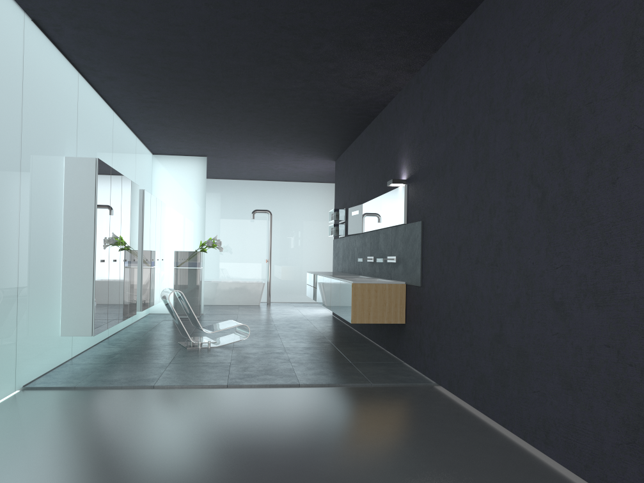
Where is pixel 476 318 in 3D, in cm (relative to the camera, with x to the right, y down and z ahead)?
(144, 72, 526)

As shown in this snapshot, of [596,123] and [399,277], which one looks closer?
[596,123]

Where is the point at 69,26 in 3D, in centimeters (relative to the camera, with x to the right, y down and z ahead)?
(-268, -228, 607)

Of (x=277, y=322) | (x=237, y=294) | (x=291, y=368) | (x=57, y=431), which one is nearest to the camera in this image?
(x=57, y=431)

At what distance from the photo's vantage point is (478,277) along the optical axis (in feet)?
17.2

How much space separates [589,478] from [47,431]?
3.91 m

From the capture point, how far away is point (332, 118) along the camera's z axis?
9.75 meters

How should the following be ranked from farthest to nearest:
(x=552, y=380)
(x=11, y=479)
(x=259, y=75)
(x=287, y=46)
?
(x=259, y=75)
(x=287, y=46)
(x=552, y=380)
(x=11, y=479)

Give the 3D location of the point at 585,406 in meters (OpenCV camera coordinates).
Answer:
(1.66, 1.04, 3.55)

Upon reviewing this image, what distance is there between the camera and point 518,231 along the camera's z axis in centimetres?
450

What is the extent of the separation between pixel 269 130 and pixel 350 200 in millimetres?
2288

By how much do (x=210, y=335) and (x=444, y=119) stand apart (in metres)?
5.72

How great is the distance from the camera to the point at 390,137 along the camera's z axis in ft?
28.4

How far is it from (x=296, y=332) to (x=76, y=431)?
6.20m

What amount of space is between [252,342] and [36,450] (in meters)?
5.25

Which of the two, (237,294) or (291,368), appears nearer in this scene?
(291,368)

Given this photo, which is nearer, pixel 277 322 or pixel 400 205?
pixel 400 205

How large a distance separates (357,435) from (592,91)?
2975 millimetres

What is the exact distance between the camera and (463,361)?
218 inches

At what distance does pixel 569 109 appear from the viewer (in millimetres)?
3834

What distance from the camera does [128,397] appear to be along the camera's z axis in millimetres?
5499

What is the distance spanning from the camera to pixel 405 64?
7056 mm

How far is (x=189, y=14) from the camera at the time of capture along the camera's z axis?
18.7 feet
